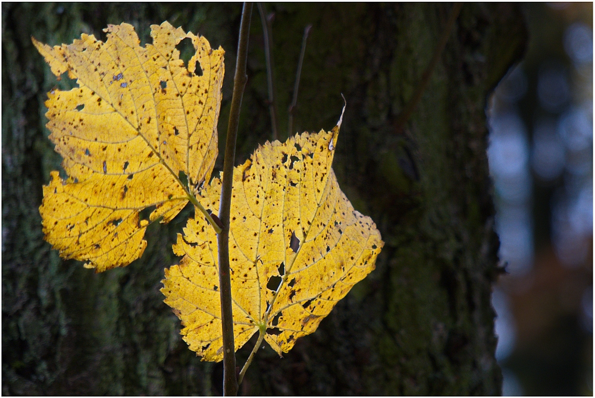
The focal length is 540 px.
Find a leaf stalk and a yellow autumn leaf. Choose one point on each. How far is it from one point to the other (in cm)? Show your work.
Leaf stalk: pixel (252, 354), depth ≈ 19.4 cm
Yellow autumn leaf: pixel (128, 139), depth ≈ 18.7 cm
Gap across the image ≈ 8.8 cm
Depth gap = 19.4 - 18.7 = 0.7 cm
Total distance = √(gap across the image² + depth gap²) = √(8.8² + 0.7²) = 8.8 cm
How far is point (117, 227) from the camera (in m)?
0.19
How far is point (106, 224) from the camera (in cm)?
18.8
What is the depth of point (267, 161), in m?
0.20
